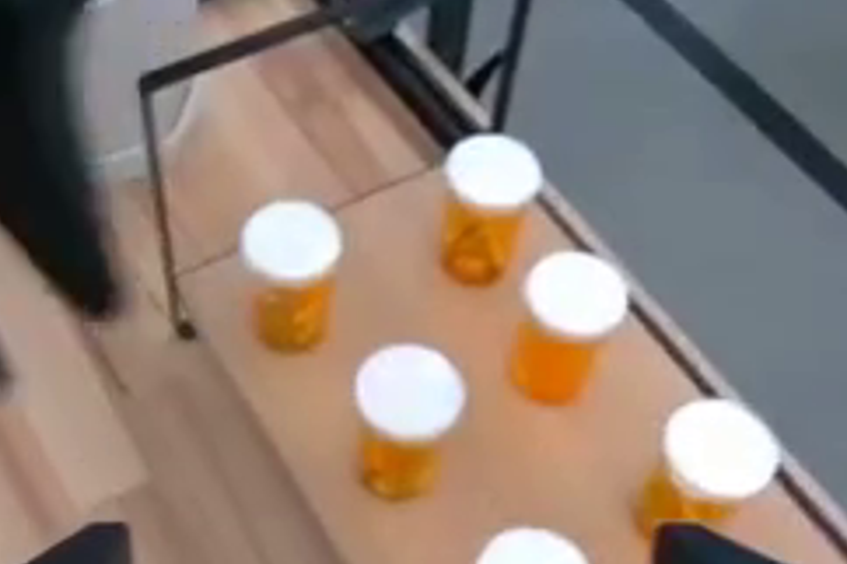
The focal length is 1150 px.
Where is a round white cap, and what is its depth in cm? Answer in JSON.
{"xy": [722, 453], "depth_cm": 46.2}
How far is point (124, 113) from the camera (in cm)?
63.3
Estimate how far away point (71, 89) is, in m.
0.250
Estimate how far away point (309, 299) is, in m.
0.528
